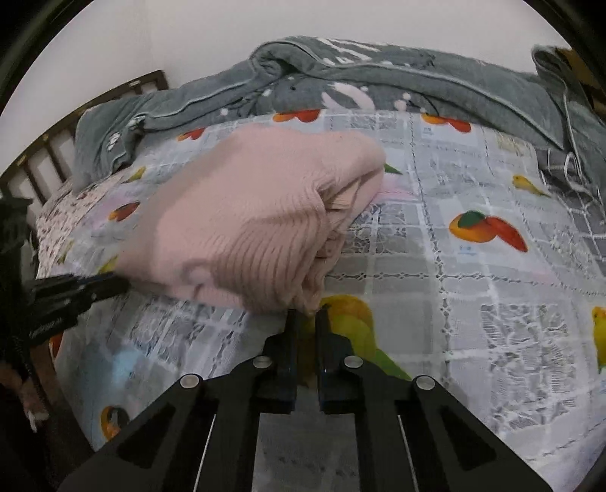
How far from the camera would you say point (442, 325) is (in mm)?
112

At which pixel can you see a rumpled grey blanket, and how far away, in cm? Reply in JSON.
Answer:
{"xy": [417, 80], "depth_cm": 27.6}

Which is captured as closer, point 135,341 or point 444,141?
point 135,341

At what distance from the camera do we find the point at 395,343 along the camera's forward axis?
0.374ft

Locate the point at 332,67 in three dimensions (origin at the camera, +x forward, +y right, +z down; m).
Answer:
(0.335, 0.046, -0.363)

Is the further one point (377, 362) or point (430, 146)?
point (430, 146)

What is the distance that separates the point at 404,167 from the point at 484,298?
20.5cm

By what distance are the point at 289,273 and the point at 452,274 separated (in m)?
0.11

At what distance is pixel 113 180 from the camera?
0.49m

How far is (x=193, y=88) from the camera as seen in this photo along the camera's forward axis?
1.504 ft

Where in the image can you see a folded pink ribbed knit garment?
(242,212)

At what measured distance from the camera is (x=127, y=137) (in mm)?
452

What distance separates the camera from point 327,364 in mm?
79

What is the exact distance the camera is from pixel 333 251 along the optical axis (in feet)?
0.53

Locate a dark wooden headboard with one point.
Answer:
(46, 151)

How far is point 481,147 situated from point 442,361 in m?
0.32

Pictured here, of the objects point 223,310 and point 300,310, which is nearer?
point 300,310

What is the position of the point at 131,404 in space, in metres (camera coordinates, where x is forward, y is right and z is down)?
(0.100, -0.119, 0.099)

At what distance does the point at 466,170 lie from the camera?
240 millimetres

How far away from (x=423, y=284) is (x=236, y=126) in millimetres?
406
